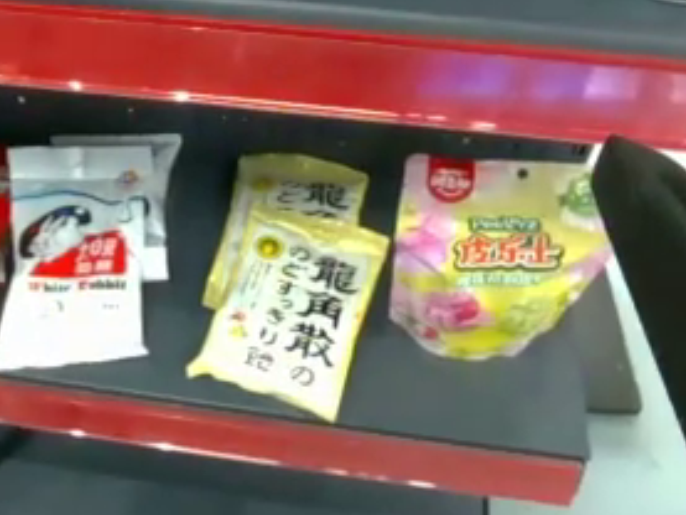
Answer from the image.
Camera distance of the point at (491, 266)?
a) 45.9 cm b) 32.2 cm c) 65.4 cm d) 22.6 cm
c

Need the farther of the point at (551, 233) and the point at (546, 87) from the camera.
a) the point at (551, 233) b) the point at (546, 87)
a

which one closer to camera, the point at (503, 201) or the point at (662, 303)?
a) the point at (662, 303) b) the point at (503, 201)
a

How far into the scene is the point at (491, 164), counting from the camera?
a) 20.2 cm b) 36.3 cm c) 117.0 cm d) 65.2 cm
d

For this image, determine the depth of the point at (105, 385).
a) 36.4 cm b) 68.7 cm
b

